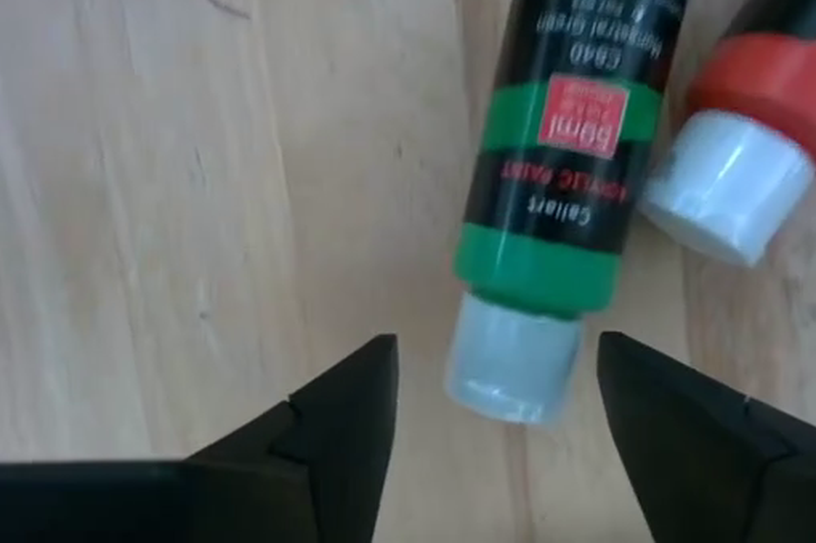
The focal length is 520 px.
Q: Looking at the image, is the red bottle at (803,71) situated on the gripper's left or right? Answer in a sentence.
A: The side of the gripper that the red bottle at (803,71) is on is the right.
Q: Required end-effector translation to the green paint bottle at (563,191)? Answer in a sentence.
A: The fingertips will meet the green paint bottle at (563,191) after a gripper-frame move of 11 millimetres to the right, 35 millimetres up and 4 millimetres back.
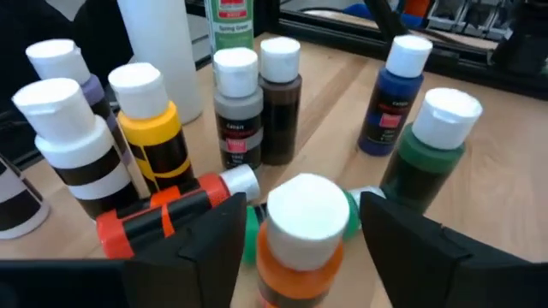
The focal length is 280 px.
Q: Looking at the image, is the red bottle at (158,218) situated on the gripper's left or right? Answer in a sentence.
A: The side of the gripper that the red bottle at (158,218) is on is the left.
